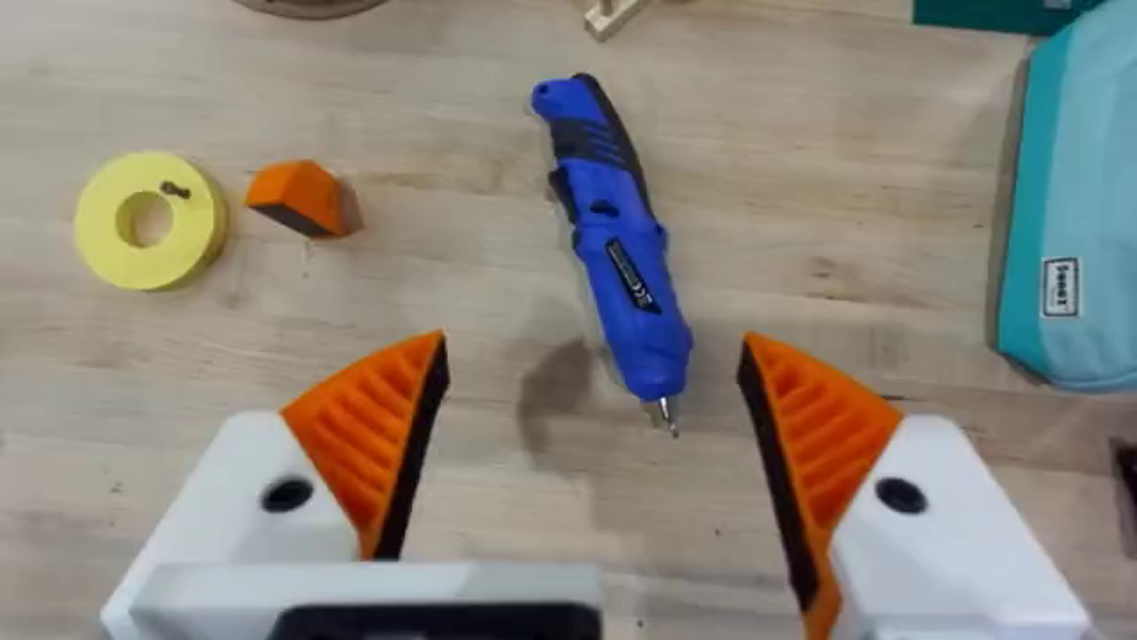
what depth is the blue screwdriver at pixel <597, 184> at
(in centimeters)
Approx. 38.1cm.
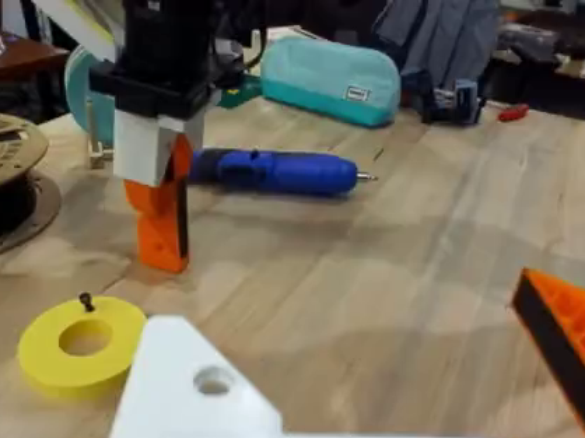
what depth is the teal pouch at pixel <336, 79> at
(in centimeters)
Approx. 75.8cm.
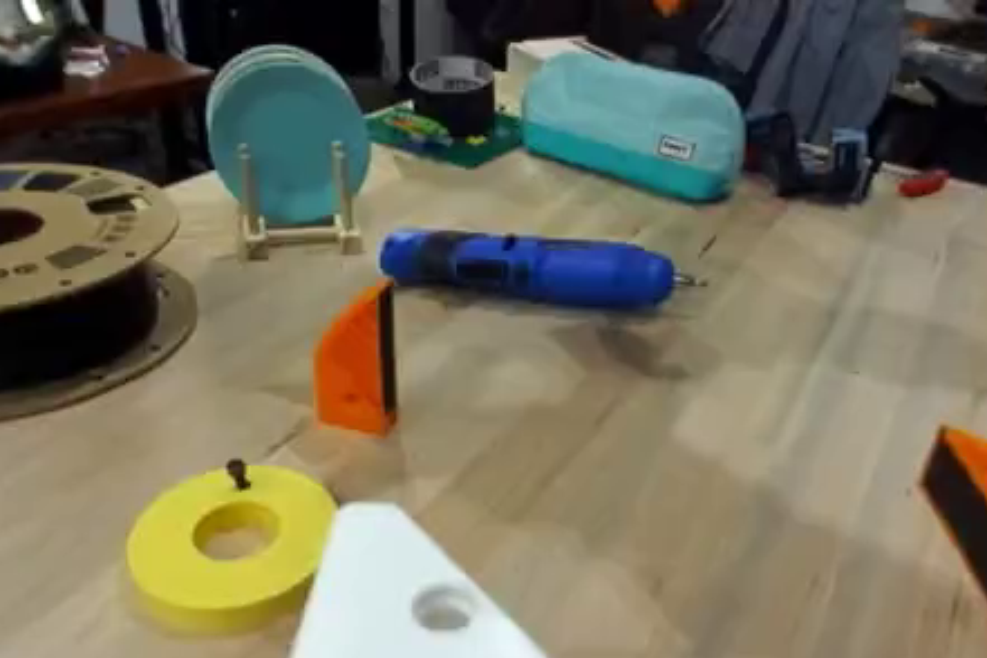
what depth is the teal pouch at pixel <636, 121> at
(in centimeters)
Approx. 75.9cm.
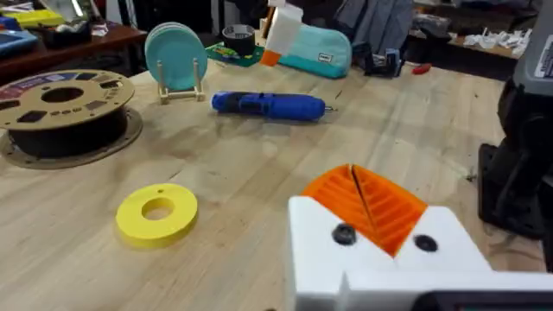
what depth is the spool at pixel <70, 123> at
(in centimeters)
Approx. 40.6cm.
